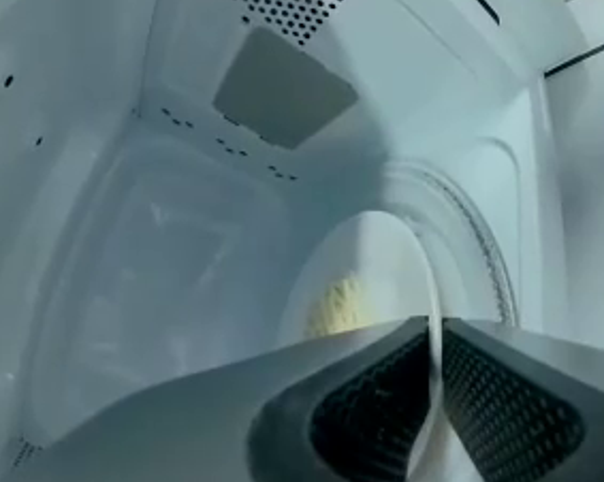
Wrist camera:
**Question:** The spot at (555, 244) nearer to the lens than the spot at (368, 114)? Format: JSON
**Answer:** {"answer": true}

**Question:** Report the depth value at the spot at (188, 37). (Unit: centimeters) Format: JSON
**Answer:** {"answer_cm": 17}

**Question:** Quick check: how far is the spot at (555, 244) from the spot at (188, 37), in centimeters? Format: JSON
**Answer:** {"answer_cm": 22}

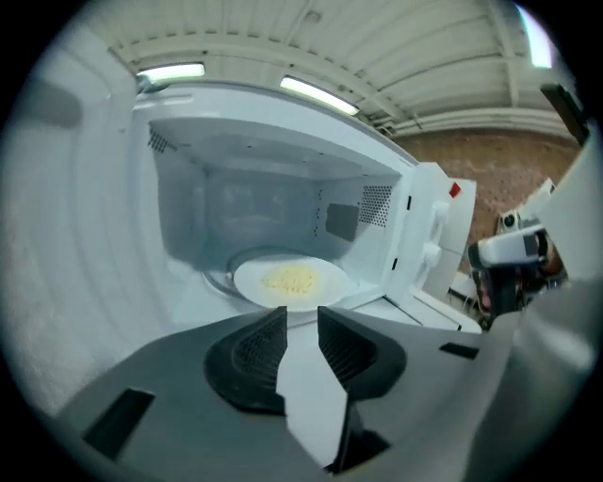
**Question:** The spot at (354, 305) nearer to the lens than the spot at (263, 118)? Format: JSON
**Answer:** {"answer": false}

**Question:** Report the depth value at the spot at (249, 230). (Unit: centimeters) Format: JSON
**Answer:** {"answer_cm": 35}

**Question:** Quick check: how far is the spot at (382, 192) from the spot at (249, 230), in centimeters? Format: JSON
**Answer:** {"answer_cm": 30}

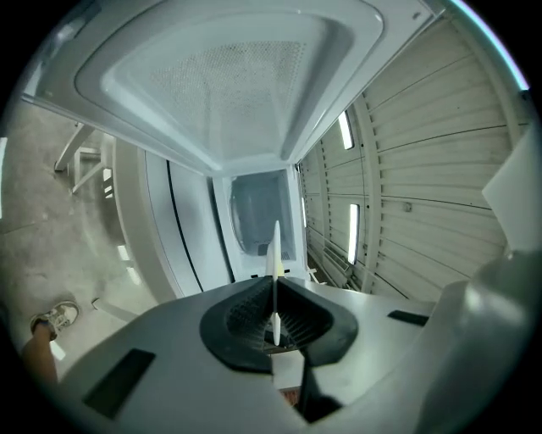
**Question:** The spot at (193, 288) nearer to the lens than the spot at (360, 203)? Format: JSON
**Answer:** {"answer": true}

**Question:** Report the depth value at the spot at (205, 216). (Unit: centimeters) Format: JSON
**Answer:** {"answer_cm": 29}

**Question:** Quick check: how far is the spot at (360, 203) from the spot at (193, 288), in centimeters? Format: JSON
**Answer:** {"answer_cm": 283}

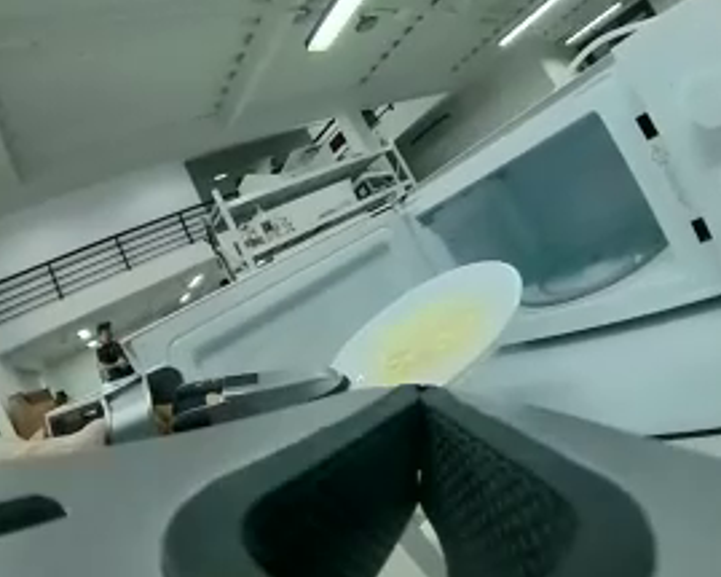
**Question:** The spot at (84, 234) nearer to the lens than the spot at (580, 178)? Format: JSON
**Answer:** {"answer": false}

**Question:** Report the depth value at the spot at (341, 320). (Unit: centimeters) Format: JSON
**Answer:** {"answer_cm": 47}

**Question:** Quick check: how far is the spot at (566, 347) from the spot at (580, 178), in centimeters? Format: JSON
**Answer:** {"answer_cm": 19}

